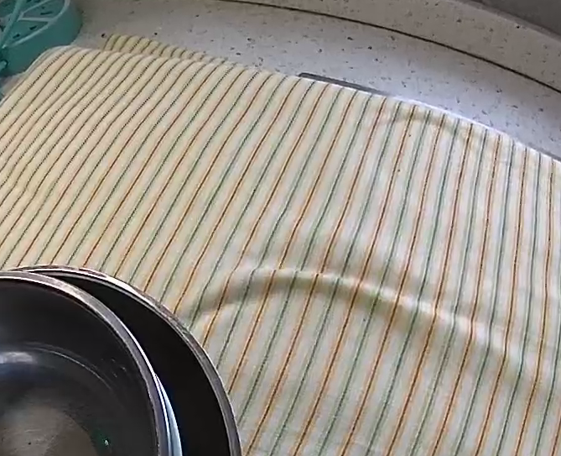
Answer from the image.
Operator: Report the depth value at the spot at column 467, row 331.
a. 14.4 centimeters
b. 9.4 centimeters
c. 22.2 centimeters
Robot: c
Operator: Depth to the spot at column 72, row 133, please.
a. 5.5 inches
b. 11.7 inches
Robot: b
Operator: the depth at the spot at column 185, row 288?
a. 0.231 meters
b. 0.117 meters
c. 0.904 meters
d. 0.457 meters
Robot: a
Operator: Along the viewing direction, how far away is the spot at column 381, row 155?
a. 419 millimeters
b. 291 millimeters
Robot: b
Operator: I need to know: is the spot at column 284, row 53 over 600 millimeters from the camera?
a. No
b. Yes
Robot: a
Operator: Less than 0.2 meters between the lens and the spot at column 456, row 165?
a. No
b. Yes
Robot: a
